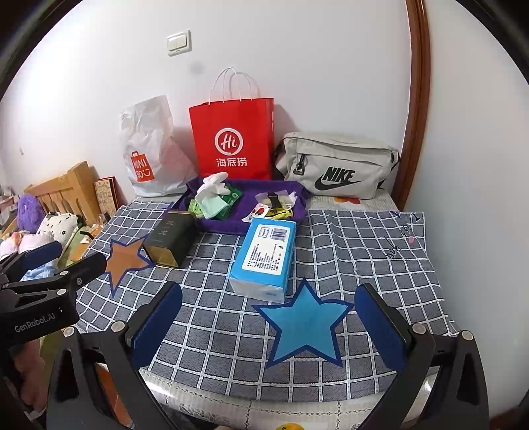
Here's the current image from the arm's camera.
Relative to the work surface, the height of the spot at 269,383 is 0.000 m.
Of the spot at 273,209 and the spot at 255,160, the spot at 255,160 is higher.
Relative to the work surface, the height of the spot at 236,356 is 0.000 m.
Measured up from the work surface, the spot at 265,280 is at 0.053 m.
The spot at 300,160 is 0.100 m above the work surface.
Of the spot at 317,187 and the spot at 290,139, the spot at 290,139 is higher.
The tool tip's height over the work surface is 0.199 m.
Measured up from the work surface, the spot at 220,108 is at 0.258 m.
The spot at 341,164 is 0.103 m above the work surface.
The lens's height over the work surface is 0.308 m.
